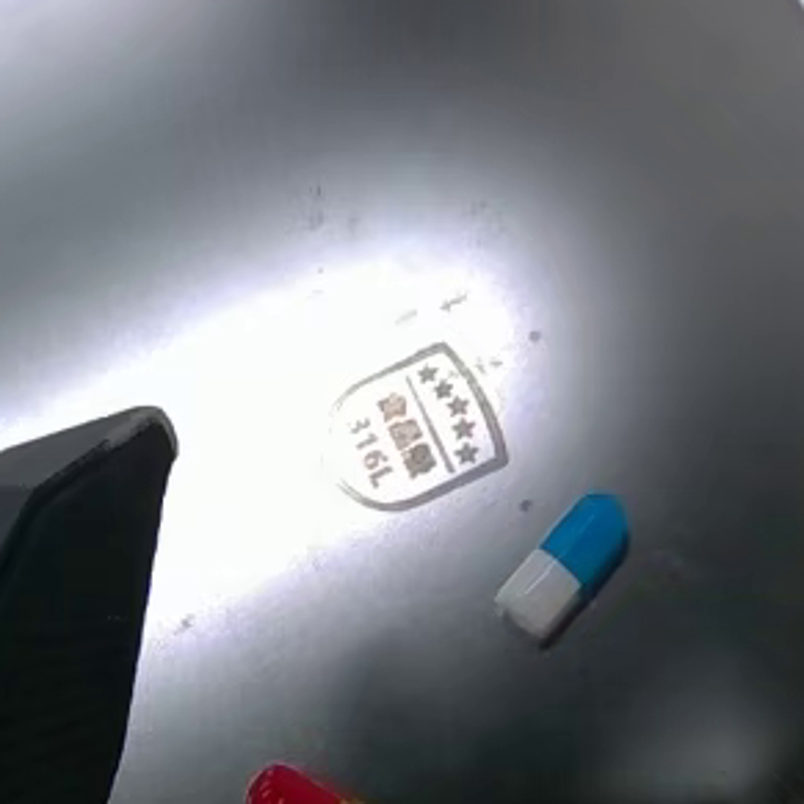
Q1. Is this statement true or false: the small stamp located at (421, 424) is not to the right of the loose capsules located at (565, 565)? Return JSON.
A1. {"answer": "true"}

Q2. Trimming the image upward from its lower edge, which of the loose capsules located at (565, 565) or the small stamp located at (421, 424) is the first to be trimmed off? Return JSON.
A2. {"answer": "the loose capsules"}

